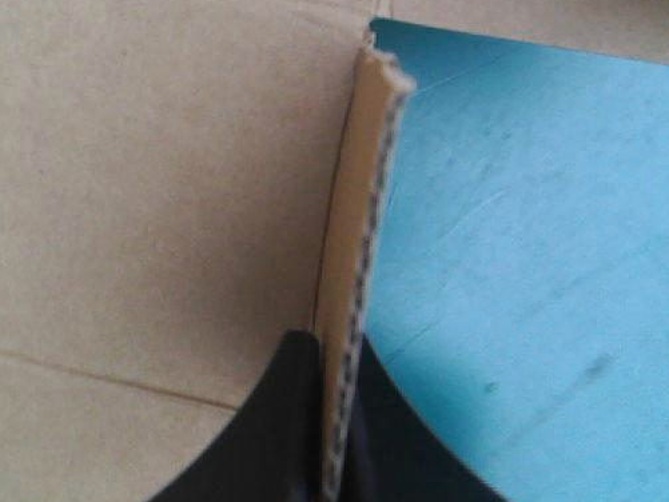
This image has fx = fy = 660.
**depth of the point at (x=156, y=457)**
236 mm.

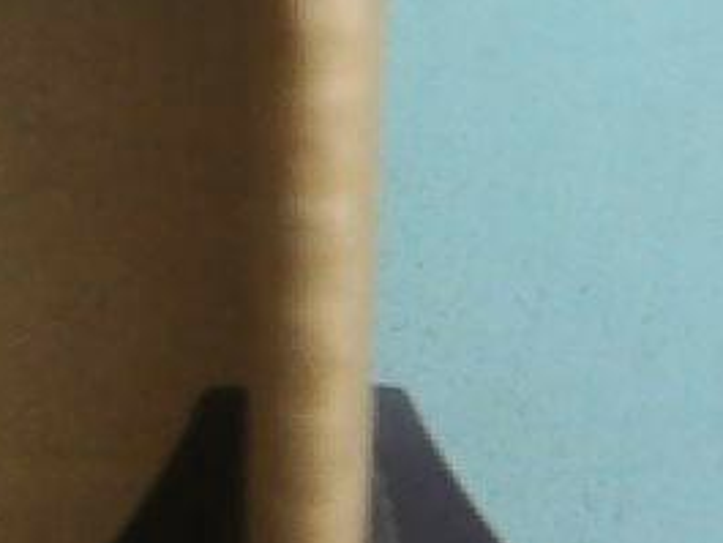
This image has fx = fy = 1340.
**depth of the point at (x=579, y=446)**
447 mm.

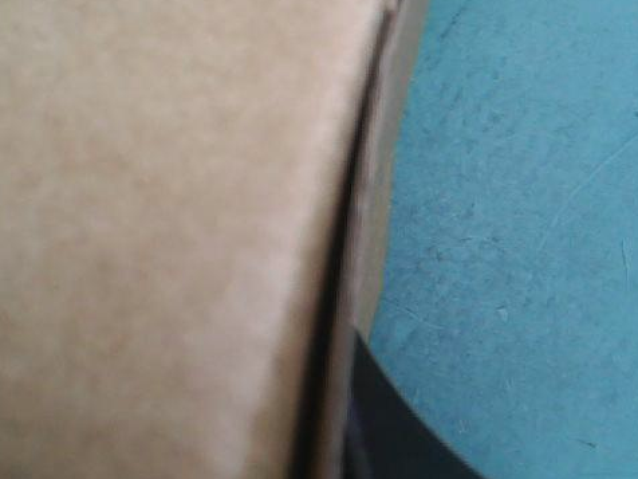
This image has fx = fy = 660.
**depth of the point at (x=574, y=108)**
257 mm.

